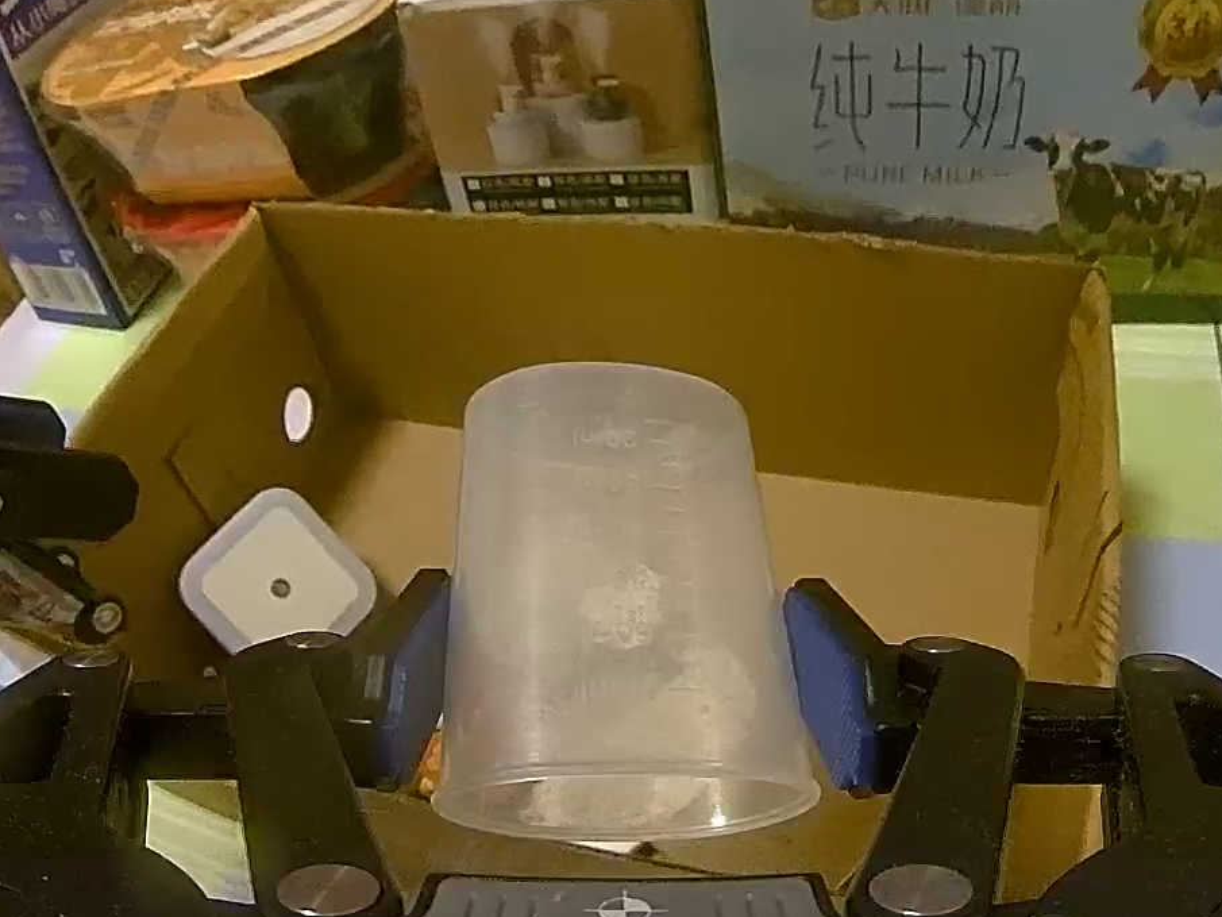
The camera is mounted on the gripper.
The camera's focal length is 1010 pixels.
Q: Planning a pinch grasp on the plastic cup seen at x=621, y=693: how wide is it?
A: 43 mm
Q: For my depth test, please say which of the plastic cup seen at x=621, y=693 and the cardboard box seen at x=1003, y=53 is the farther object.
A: The cardboard box
